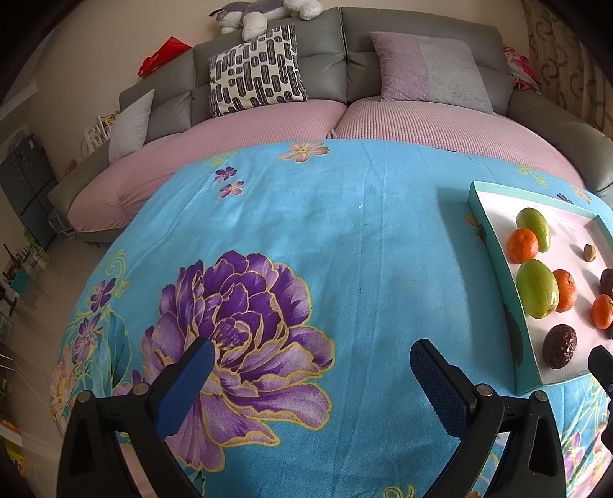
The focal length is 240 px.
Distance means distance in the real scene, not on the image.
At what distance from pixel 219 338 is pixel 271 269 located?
7.6cm

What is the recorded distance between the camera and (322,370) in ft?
0.486

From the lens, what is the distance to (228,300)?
0.191 m

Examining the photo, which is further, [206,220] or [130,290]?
[206,220]

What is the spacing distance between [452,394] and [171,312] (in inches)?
8.68

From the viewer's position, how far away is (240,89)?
2.121 feet

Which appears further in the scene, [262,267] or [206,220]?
[206,220]

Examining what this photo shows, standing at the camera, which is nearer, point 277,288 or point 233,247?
point 277,288

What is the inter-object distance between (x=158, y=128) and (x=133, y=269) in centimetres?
119.6

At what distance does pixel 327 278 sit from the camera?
7.66 inches

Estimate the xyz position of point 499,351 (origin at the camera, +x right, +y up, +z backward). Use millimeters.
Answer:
(141, -61, -126)

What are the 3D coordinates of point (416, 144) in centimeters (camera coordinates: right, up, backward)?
(18.6, 22.0, -34.0)

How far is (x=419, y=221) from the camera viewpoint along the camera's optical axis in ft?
0.728

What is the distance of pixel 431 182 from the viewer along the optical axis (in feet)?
0.865

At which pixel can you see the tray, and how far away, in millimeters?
(494,245), 165 millimeters

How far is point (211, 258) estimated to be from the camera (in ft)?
0.748

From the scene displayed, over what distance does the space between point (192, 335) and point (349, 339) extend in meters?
0.128

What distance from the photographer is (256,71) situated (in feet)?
2.008
